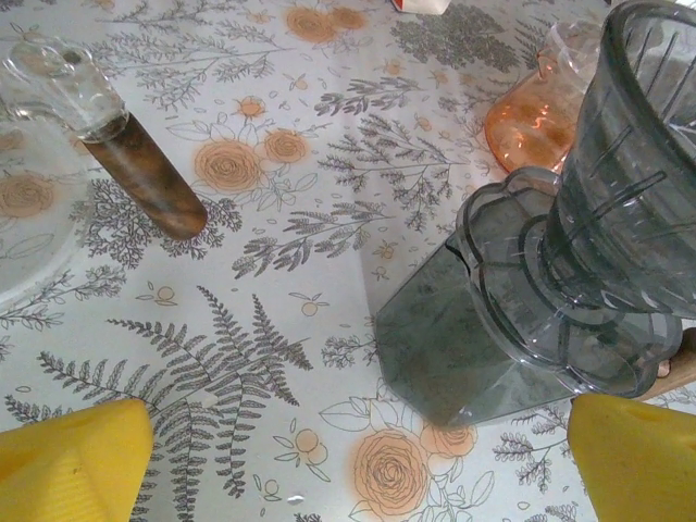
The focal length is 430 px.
Seen from the gripper's frame, the fingertips reach the grey dripper at pixel [632, 196] by moving 61 mm right, 44 mm up and 21 mm forward.
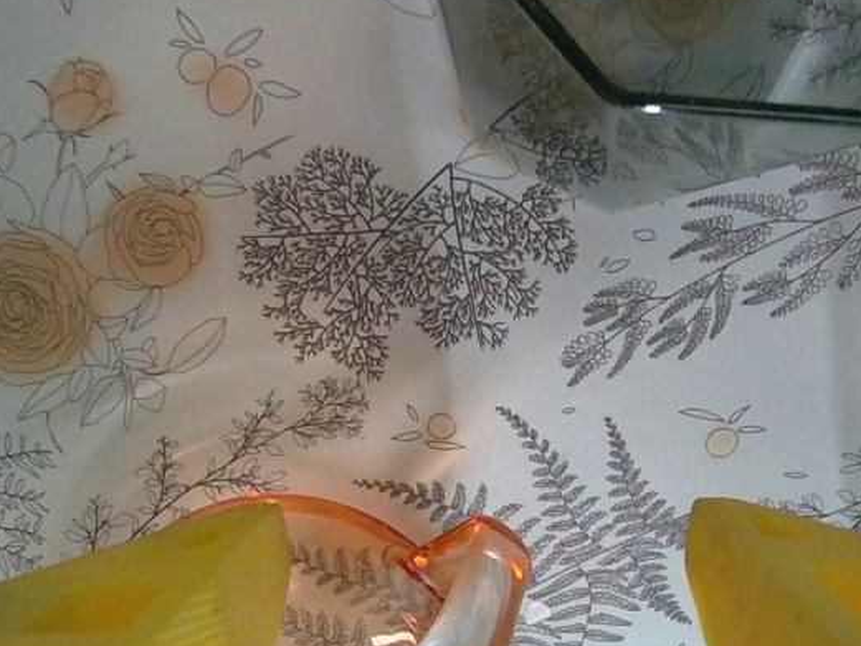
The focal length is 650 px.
Seen from the gripper's frame, the fingertips reach the grey hexagonal cup by moving 54 mm right, 65 mm up and 103 mm forward.
